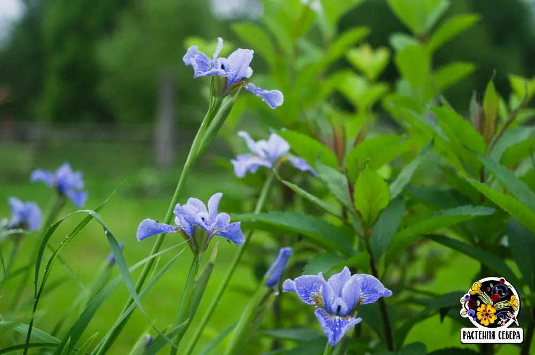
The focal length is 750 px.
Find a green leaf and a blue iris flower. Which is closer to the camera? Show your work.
Green leaf: at (303, 228), depth ≈ 58.8 cm
Blue iris flower: at (337, 298), depth ≈ 50.0 cm
Compare the depths: 50.0 < 58.8
Closer: blue iris flower
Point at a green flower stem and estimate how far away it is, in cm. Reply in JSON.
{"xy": [36, 249], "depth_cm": 72.3}
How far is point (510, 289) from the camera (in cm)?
60.5
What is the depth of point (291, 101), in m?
0.821
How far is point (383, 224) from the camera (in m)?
0.605
